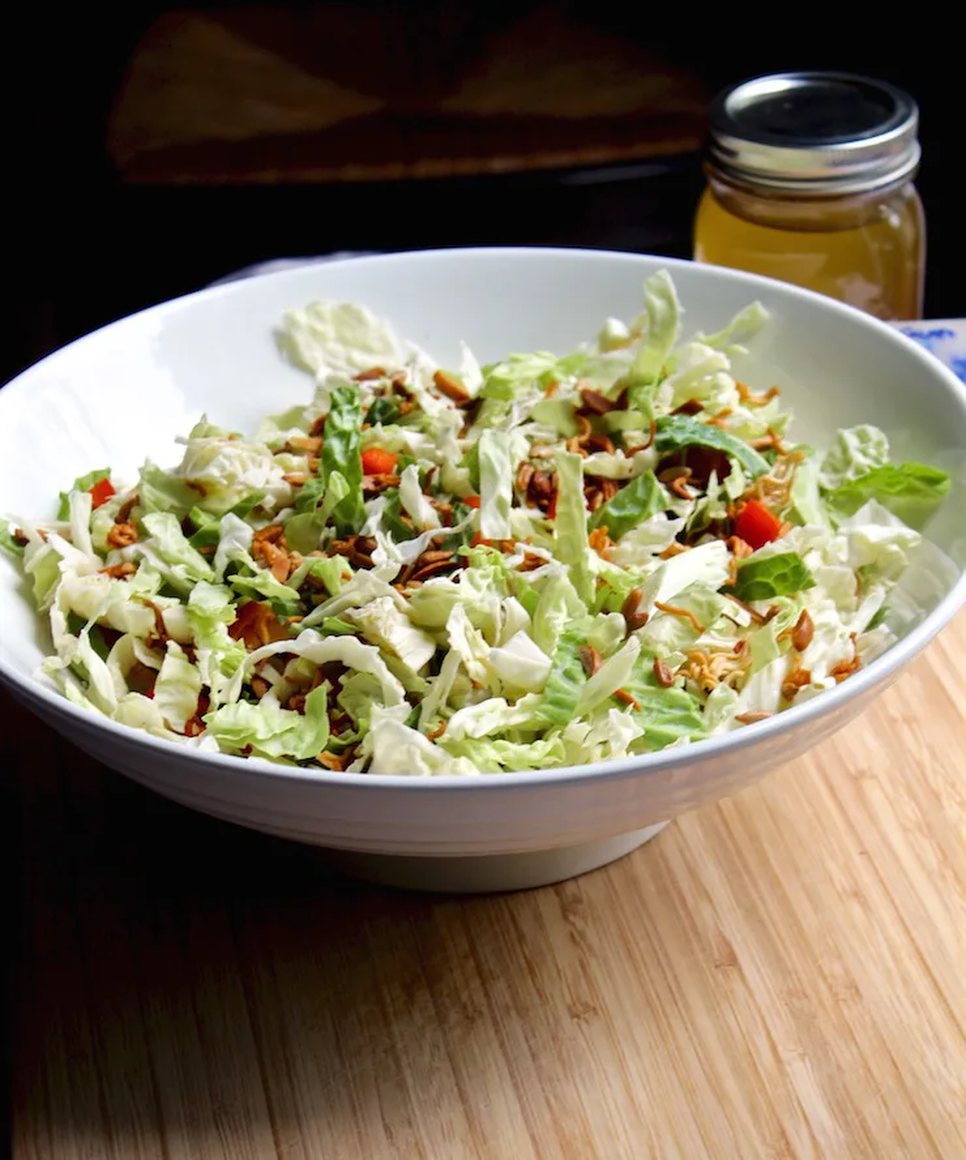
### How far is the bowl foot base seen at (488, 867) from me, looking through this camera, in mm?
About 552 millimeters.

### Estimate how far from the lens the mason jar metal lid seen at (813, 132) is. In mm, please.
About 763 millimeters.

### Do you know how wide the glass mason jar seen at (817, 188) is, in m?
About 0.092 meters.

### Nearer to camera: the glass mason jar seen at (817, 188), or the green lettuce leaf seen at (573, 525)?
The green lettuce leaf.

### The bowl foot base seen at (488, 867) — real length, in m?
About 0.087 meters.

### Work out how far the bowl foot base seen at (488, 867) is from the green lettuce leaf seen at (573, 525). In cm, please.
About 9.9 centimeters.

